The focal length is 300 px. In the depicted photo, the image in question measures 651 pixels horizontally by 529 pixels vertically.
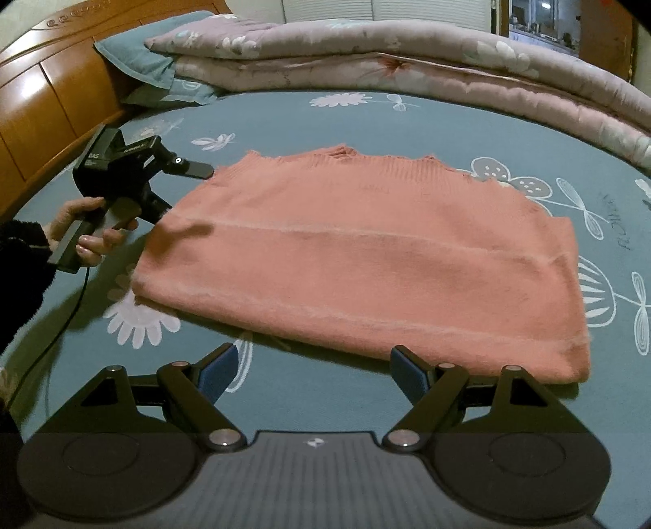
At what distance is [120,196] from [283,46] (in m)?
0.670

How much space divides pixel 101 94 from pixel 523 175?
130.7cm

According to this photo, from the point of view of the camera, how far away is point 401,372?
0.383 ft

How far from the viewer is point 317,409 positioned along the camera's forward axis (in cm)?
21.0

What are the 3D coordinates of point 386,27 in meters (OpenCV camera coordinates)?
(0.162, -0.609, 0.525)

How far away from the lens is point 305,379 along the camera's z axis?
0.227m

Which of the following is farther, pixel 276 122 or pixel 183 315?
pixel 276 122

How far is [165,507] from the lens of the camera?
0.032 m

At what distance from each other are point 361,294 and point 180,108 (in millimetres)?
971

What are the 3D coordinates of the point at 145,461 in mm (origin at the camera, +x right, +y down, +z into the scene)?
(-32, 33, 41)

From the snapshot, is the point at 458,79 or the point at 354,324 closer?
the point at 354,324

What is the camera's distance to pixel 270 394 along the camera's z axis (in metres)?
0.222

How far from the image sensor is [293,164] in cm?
39.3

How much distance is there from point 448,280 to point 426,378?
16.6 cm

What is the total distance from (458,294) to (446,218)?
0.088 metres

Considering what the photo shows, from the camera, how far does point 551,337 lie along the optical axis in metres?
0.191

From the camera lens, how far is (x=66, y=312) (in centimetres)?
30.6

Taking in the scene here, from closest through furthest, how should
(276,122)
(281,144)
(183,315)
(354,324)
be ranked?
1. (354,324)
2. (183,315)
3. (281,144)
4. (276,122)

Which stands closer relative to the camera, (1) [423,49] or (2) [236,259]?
(2) [236,259]

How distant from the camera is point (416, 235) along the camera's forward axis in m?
0.266

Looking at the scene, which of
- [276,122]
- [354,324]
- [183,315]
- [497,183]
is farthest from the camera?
[276,122]

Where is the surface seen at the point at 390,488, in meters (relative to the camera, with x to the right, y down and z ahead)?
(0.012, 0.035, 0.041)

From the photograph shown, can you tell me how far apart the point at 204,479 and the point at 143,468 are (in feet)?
0.039
